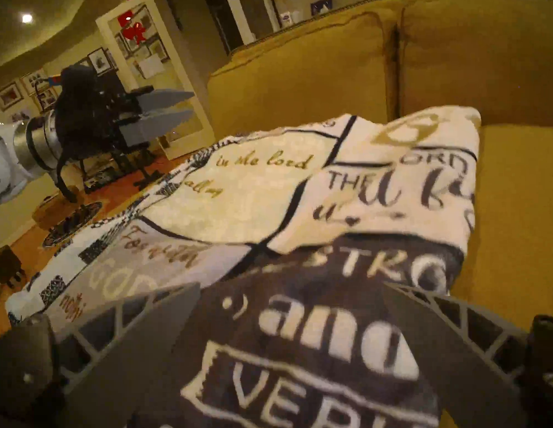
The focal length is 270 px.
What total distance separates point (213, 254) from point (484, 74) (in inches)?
21.61

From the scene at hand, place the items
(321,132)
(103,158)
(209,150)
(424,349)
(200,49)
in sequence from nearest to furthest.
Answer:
(424,349) < (321,132) < (209,150) < (200,49) < (103,158)

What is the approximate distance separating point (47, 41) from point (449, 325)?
17.865 ft

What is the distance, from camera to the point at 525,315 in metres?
0.15

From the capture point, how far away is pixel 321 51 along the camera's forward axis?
60.7cm

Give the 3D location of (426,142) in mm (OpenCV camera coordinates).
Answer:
(193, -93, 326)

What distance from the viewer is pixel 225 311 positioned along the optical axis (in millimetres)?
219

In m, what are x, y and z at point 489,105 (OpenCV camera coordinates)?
(0.380, -0.195, 0.415)

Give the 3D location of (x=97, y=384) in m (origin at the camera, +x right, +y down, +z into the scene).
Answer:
(-0.044, 0.042, 0.058)

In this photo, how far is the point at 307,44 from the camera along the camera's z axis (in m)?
0.63

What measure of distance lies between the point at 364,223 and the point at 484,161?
211mm

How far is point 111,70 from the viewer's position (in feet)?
12.13

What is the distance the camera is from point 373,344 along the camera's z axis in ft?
0.49

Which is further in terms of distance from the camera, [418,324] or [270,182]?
[270,182]

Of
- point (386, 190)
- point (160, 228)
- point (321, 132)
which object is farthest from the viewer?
point (321, 132)

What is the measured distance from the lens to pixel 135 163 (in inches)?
158.41

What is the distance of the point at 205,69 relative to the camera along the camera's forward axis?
3482 millimetres

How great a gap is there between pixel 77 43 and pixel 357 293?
5.65 meters

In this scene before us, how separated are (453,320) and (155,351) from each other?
0.303 feet

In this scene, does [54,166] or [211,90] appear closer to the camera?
[54,166]

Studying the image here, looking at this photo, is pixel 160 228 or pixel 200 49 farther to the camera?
pixel 200 49

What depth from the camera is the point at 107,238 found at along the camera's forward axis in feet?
1.50

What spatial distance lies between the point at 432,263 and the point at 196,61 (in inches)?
155.61
